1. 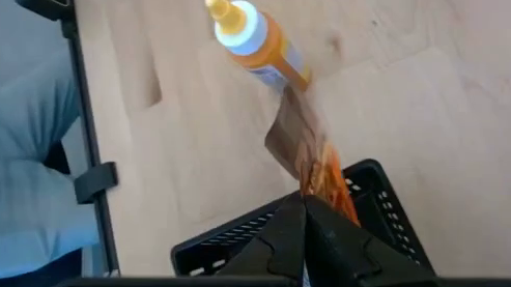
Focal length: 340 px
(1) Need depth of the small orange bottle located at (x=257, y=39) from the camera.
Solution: 7in.
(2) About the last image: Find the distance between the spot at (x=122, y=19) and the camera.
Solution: 14in.
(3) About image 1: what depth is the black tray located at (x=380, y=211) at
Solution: 9in.
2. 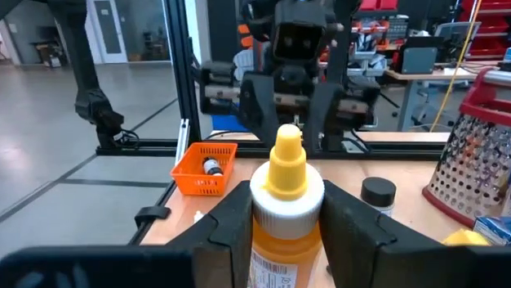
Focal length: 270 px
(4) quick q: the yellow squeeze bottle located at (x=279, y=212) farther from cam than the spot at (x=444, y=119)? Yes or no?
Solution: No.
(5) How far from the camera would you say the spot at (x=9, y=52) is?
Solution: 216in.
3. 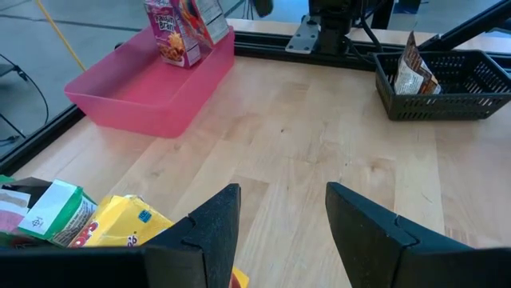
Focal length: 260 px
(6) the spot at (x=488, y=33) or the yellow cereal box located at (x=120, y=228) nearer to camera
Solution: The yellow cereal box located at (x=120, y=228).
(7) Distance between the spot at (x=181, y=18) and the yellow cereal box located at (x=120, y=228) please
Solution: 16in.
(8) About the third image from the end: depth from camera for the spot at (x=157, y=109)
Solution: 13in.
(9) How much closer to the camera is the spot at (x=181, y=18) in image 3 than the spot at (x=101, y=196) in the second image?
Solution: 63in.
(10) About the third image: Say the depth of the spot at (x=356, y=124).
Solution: 15in.
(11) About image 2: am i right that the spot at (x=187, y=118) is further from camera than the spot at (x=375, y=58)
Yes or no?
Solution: No.
